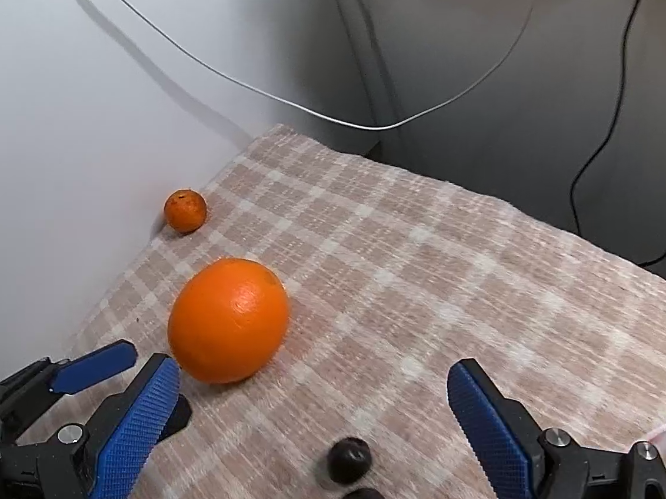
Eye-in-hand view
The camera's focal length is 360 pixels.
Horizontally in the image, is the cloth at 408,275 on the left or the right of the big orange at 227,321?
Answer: right
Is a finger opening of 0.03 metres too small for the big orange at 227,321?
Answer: yep
